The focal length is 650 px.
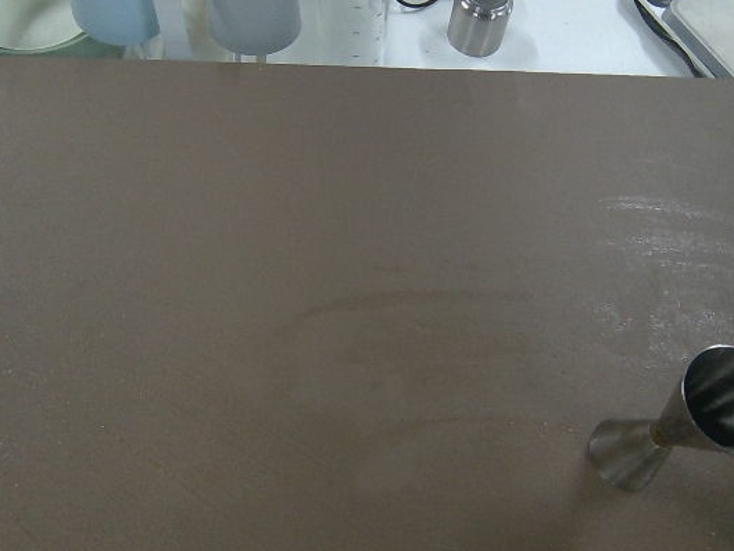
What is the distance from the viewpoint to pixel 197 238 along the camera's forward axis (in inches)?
16.39

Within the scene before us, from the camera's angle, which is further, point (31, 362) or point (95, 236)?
point (95, 236)

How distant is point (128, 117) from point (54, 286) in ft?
0.435

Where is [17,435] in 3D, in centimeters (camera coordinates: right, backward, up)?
(-18.8, -35.5, -8.6)

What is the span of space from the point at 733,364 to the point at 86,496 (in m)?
0.324

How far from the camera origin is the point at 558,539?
1.138ft

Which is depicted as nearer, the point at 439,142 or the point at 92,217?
the point at 92,217

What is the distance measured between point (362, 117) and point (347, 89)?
2.8cm

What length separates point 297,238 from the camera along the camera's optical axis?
421mm

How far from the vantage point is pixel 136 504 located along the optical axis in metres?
0.343

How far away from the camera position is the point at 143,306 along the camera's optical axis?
393 millimetres

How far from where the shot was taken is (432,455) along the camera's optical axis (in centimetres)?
36.3

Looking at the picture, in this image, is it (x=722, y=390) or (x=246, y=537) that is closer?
(x=722, y=390)

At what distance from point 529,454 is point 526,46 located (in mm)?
451

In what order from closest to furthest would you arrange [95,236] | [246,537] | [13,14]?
[246,537] < [95,236] < [13,14]

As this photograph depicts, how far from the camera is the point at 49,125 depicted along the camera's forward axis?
0.448 meters

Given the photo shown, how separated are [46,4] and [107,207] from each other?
30.8cm

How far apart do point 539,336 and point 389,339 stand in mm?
94

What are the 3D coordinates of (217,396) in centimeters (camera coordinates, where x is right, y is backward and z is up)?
(-8.5, -37.1, -6.9)

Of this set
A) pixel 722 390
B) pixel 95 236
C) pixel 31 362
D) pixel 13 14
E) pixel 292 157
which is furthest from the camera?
pixel 13 14

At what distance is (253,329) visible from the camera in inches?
15.37

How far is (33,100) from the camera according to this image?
45.6 centimetres

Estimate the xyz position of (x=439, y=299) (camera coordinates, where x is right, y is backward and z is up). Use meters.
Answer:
(0.046, -0.407, -0.015)
